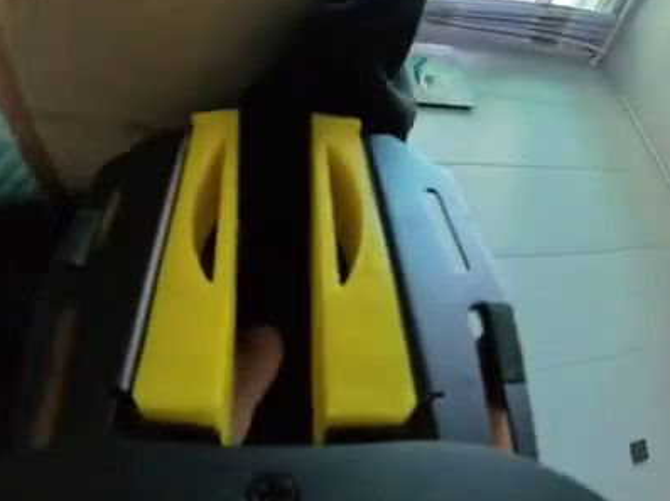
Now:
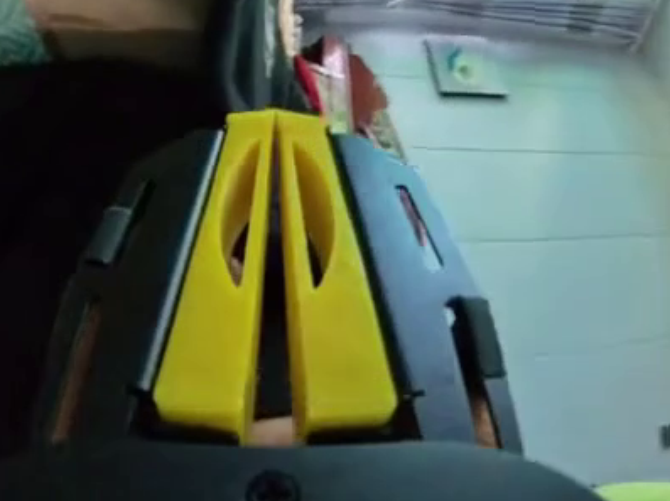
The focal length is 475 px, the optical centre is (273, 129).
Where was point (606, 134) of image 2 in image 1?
[568, 148]
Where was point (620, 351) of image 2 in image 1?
[580, 369]
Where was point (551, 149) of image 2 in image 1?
[512, 162]
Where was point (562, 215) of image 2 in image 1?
[523, 230]
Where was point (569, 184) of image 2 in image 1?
[530, 199]
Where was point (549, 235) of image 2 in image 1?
[510, 251]
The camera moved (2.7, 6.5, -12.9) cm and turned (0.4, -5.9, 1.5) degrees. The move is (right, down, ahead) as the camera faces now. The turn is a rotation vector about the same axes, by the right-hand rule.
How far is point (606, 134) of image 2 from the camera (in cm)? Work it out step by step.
Same point in image 1: (568, 148)
Lens distortion: too large to triangulate
Depth by eye ~ 298.0 cm
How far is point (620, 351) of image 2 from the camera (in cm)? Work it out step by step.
Same point in image 1: (580, 369)
Lens distortion: too large to triangulate
Depth by eye ~ 202.2 cm
